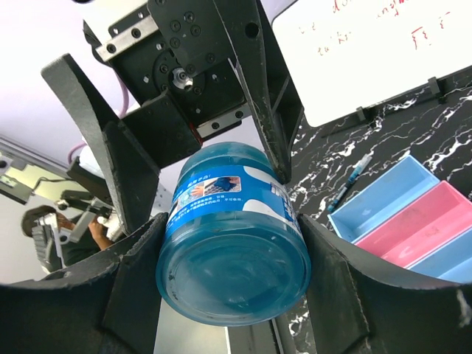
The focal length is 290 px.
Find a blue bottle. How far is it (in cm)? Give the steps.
Pixel: (234, 265)
Opposite edges: (169, 220), (307, 253)
Apparent size = sqrt((307 - 169)^2 + (253 - 220)^2) = 142 px
Physical size ≈ 5.7 cm
Distance = focal length * physical size / apparent size = 290 * 5.7 / 142 = 11.6 cm
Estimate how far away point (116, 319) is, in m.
0.075
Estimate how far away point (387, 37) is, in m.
0.572
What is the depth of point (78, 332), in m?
0.060
